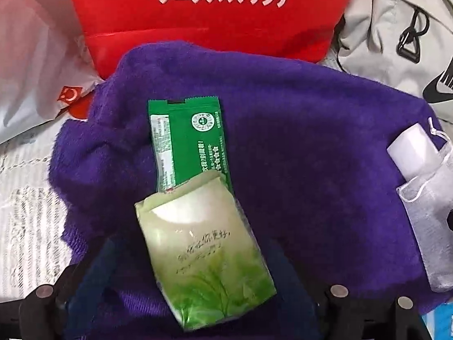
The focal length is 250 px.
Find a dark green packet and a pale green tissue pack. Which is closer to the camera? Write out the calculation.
Dark green packet: pixel (190, 140), depth ≈ 17.7 cm
Pale green tissue pack: pixel (206, 254), depth ≈ 11.9 cm
Depths: 11.9 < 17.7
Answer: pale green tissue pack
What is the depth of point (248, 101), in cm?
19.9
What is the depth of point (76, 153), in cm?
13.0
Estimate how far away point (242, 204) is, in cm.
16.2
